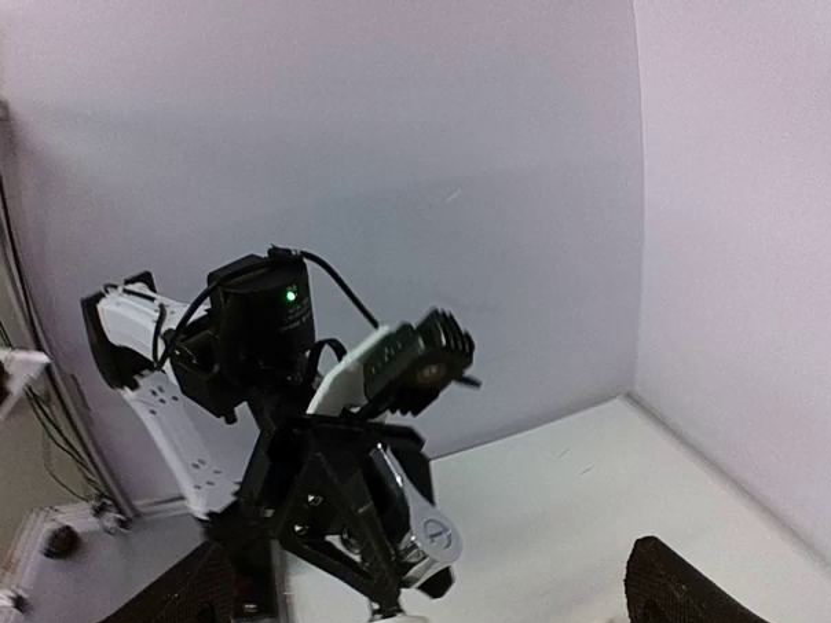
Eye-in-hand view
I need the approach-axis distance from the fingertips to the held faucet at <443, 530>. 7.9 centimetres
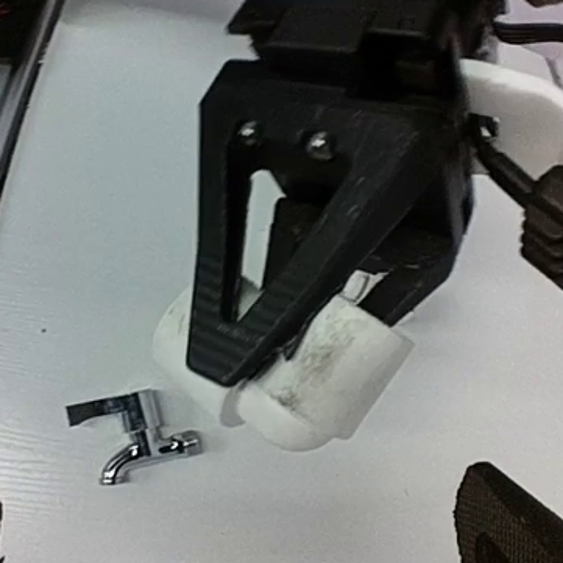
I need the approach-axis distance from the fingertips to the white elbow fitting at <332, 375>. 3.2 centimetres
